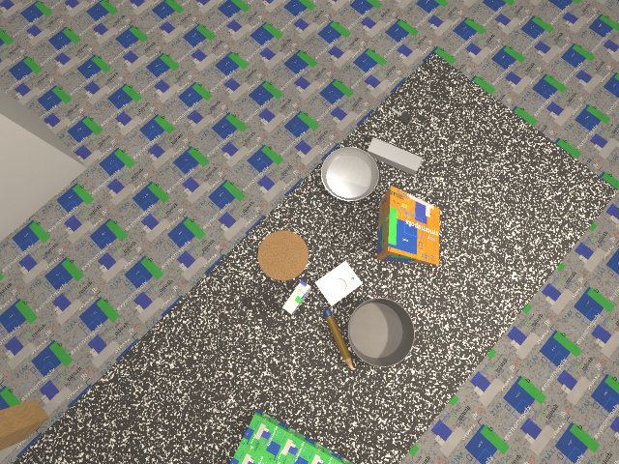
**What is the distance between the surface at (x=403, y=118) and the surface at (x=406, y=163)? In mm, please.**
120

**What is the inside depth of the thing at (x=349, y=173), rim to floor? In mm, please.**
17

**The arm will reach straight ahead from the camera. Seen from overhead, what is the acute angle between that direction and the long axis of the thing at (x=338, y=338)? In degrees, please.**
22

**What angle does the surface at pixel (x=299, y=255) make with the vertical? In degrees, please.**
90

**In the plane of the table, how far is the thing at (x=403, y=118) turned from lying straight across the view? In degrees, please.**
38

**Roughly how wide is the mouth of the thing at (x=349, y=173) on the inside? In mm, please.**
119

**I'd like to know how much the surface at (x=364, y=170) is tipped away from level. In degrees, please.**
1

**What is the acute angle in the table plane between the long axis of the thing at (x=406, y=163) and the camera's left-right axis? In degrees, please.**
25

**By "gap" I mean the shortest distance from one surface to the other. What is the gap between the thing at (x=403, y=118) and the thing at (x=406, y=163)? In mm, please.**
74

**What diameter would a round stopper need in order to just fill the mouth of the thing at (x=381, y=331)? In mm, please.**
118

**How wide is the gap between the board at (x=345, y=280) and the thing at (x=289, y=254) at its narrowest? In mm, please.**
33

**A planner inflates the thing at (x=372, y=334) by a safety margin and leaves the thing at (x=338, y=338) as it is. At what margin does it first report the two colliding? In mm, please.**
11

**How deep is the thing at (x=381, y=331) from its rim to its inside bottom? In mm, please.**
51

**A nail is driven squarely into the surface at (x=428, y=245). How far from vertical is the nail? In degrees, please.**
40

